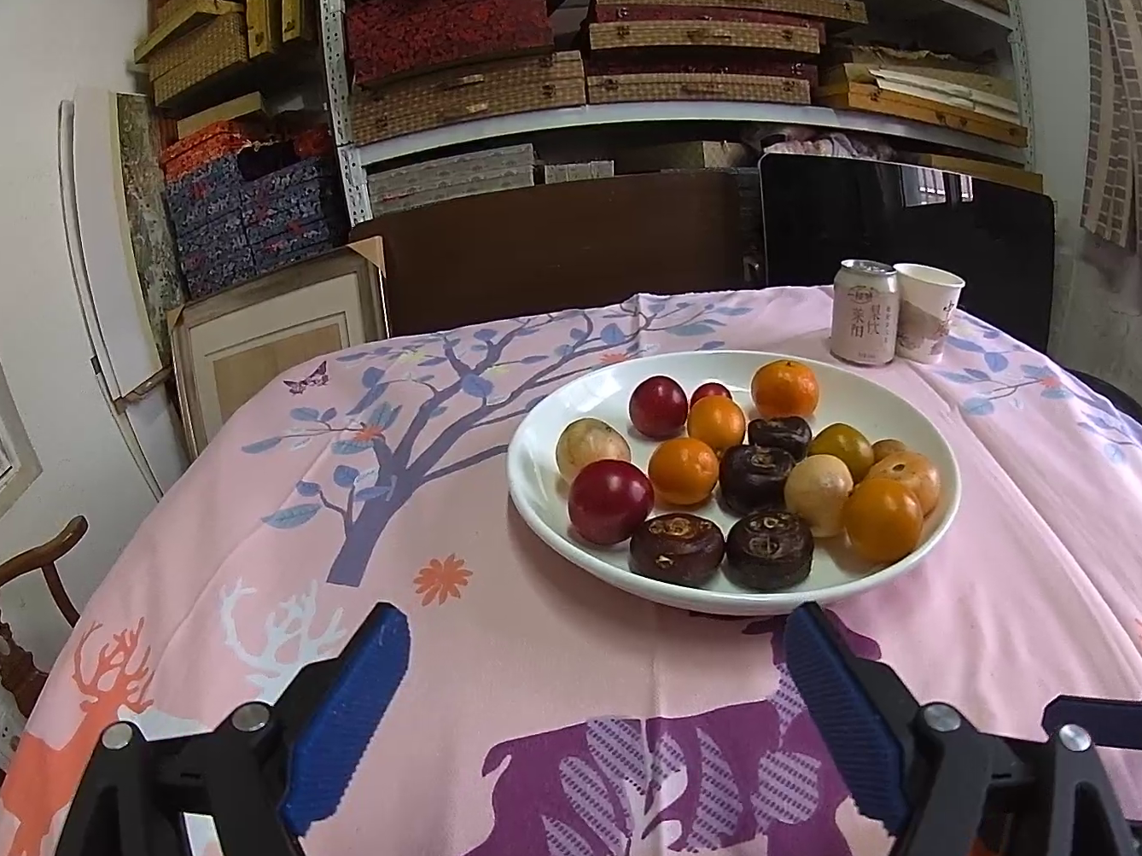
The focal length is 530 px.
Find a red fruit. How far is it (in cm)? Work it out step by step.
Position in the image: (610, 492)
Edges: (578, 532), (637, 468)
Size in the image = √((637 − 578)² + (532 − 468)²) = 87 px
Actual size ≈ 4.1 cm
Distance = focal length × actual size ÷ size in the image = 530 × 4.1 ÷ 87 = 25.0 cm
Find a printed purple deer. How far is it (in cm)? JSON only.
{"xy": [724, 777], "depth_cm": 16.0}
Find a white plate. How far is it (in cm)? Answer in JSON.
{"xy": [852, 399], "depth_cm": 33.6}
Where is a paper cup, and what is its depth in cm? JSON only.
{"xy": [928, 292], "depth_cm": 38.6}
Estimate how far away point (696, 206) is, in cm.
106.0
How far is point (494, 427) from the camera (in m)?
0.384
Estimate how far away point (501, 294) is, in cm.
111.9
